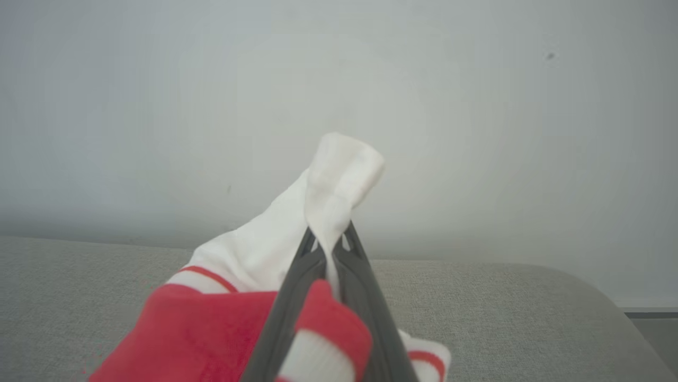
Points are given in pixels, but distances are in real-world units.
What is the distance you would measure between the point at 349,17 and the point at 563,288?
1.183 feet

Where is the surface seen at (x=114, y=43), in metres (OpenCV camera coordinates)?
(-0.253, -0.187, 0.273)

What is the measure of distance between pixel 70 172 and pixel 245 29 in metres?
0.36

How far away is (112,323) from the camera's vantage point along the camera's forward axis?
224 millimetres

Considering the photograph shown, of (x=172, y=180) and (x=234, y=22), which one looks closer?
(x=234, y=22)

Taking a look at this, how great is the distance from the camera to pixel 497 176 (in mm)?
342

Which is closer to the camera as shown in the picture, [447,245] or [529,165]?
[529,165]

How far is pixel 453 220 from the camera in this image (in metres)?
0.39

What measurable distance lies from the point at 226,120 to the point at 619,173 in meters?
0.52

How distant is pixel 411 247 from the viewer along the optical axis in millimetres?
426

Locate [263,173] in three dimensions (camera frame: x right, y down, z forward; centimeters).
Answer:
(-10.9, -5.2, 36.3)

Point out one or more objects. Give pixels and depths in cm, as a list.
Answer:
- pale wall (158,105): 31.3 cm

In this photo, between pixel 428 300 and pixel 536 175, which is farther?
pixel 536 175

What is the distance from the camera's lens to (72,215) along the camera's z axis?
42.9cm

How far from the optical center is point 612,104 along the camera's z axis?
27.8 cm

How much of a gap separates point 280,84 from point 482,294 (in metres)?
0.31

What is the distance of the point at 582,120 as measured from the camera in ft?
0.96

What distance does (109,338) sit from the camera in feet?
0.70
